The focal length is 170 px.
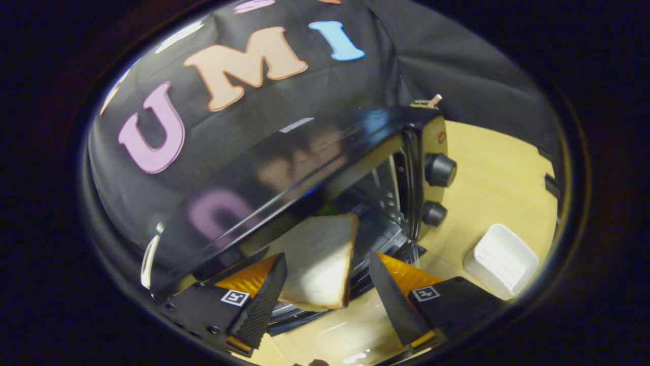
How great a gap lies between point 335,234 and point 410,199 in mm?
80

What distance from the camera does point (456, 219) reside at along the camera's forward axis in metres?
0.205

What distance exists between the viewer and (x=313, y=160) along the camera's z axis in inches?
3.75

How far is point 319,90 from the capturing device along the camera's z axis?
1.561 ft

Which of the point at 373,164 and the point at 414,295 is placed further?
the point at 373,164

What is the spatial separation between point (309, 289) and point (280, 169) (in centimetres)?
11.1

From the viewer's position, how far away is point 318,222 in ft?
0.566

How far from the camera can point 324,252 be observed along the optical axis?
0.460ft

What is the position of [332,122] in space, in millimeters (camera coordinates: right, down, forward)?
(3, -80, 160)

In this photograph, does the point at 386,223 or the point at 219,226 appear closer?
the point at 219,226

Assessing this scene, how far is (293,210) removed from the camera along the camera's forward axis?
75 mm

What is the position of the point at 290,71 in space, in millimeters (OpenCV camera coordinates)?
(-126, -444, 398)

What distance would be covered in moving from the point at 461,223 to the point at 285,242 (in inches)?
10.05

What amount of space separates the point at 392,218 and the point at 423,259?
0.087 metres

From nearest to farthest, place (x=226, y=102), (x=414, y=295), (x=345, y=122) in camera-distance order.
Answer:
(x=414, y=295) < (x=345, y=122) < (x=226, y=102)

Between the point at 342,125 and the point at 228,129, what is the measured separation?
17.46 inches

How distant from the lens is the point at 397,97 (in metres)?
0.657

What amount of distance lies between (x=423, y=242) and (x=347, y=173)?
206mm

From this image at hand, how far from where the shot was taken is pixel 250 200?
0.283 ft

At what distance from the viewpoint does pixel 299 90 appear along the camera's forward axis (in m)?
0.450

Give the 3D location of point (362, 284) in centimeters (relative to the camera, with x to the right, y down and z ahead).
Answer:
(4.0, 13.1, 16.8)

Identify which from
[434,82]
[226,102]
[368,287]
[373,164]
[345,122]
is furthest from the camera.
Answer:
[434,82]

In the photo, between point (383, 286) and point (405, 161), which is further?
point (405, 161)
